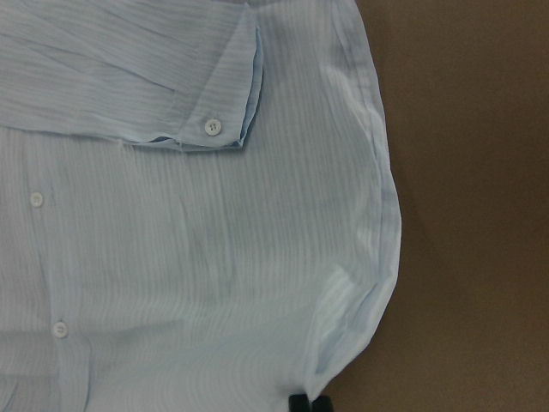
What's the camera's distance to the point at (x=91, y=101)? 12.5 inches.
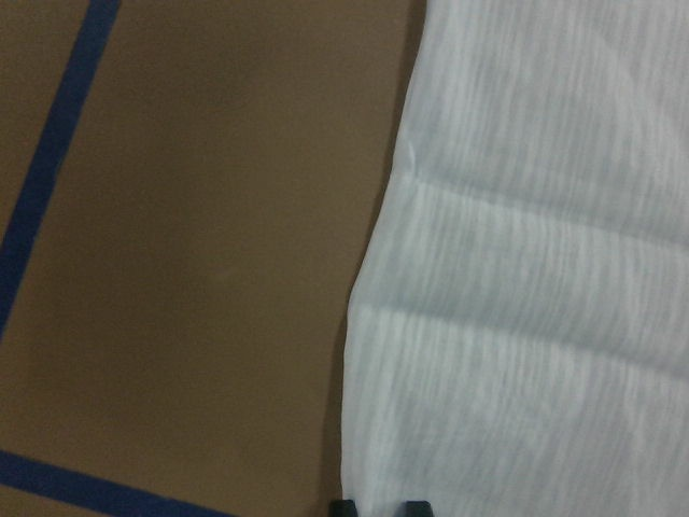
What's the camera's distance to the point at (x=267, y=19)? 6.6 inches.
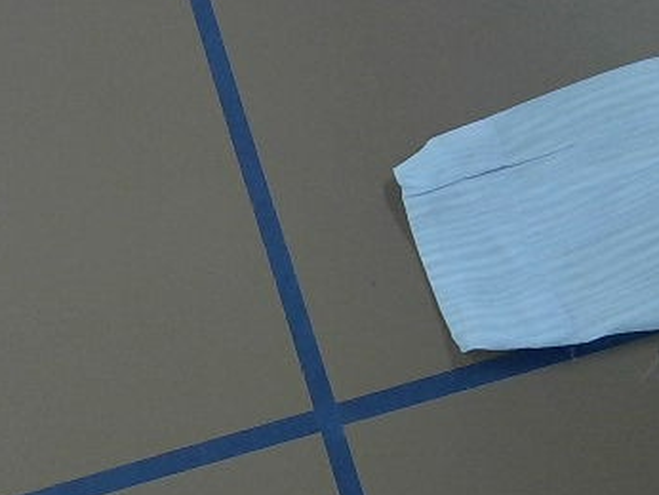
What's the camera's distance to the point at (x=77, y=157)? 16.4 inches.
